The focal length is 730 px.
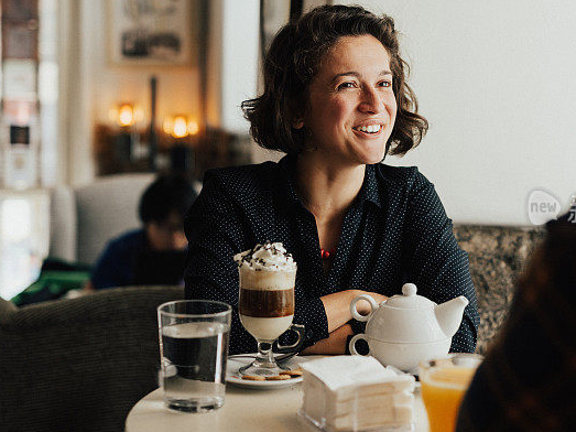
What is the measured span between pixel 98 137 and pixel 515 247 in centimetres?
352

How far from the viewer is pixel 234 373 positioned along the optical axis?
1138 mm

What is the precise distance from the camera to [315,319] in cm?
136

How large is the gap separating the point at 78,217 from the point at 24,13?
1.75 meters

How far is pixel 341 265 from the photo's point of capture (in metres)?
1.56

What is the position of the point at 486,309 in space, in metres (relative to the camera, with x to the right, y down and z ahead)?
(0.52, 0.24, 1.88)

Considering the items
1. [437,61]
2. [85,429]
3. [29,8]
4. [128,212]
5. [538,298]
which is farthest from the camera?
[29,8]

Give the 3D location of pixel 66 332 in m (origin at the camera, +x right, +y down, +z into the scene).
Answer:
(-0.42, 0.22, 1.43)

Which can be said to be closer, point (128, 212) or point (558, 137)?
point (558, 137)

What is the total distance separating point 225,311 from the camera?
3.43 feet

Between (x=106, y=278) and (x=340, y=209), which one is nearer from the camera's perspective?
(x=340, y=209)

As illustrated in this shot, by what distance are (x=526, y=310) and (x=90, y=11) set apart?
15.6 ft

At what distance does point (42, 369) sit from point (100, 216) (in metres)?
2.54

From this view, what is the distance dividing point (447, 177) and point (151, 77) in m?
3.27

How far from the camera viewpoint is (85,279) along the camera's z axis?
3.47 meters

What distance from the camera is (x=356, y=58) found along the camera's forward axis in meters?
1.59

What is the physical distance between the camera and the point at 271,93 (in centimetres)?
174

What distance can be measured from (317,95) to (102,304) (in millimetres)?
639

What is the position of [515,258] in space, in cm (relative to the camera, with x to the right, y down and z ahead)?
(61, 11, 191)

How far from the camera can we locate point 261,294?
1.12 meters

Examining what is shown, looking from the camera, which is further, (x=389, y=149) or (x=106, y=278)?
(x=106, y=278)

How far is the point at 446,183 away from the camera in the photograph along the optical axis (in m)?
2.04

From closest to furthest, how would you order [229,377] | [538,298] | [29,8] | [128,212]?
[538,298], [229,377], [128,212], [29,8]
